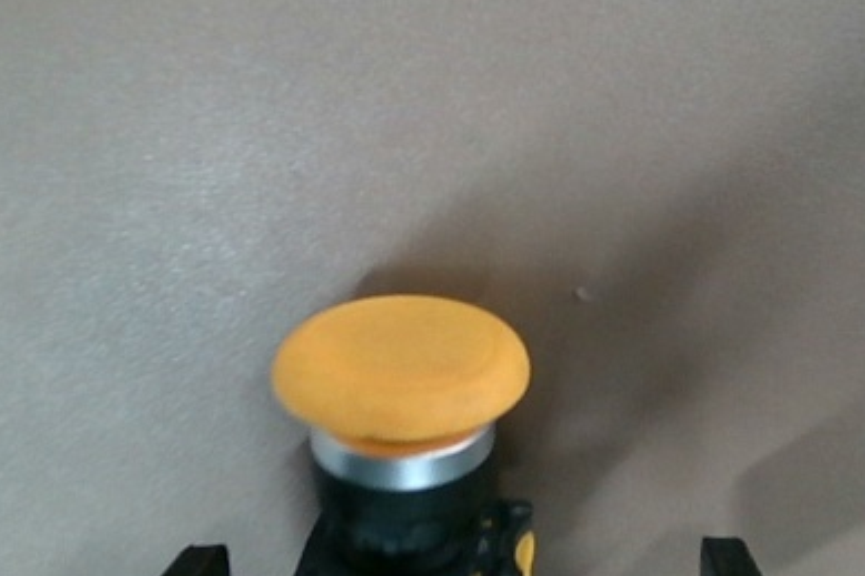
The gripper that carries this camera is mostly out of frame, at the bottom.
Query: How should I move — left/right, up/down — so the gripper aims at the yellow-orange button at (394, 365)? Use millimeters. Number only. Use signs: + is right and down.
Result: [-8, -47]
